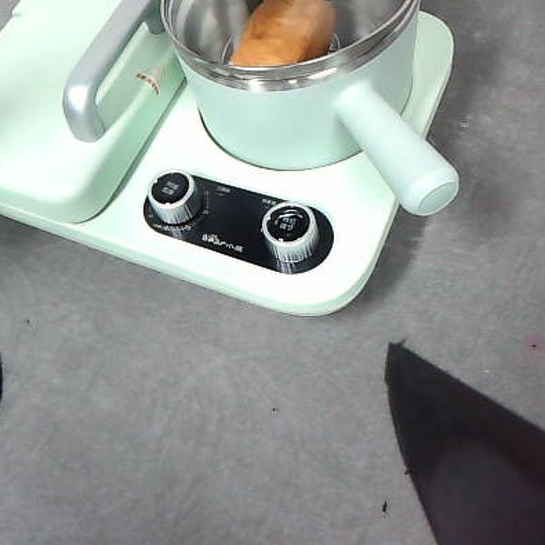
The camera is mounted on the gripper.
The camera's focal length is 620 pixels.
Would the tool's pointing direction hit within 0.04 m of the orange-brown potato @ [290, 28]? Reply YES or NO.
NO
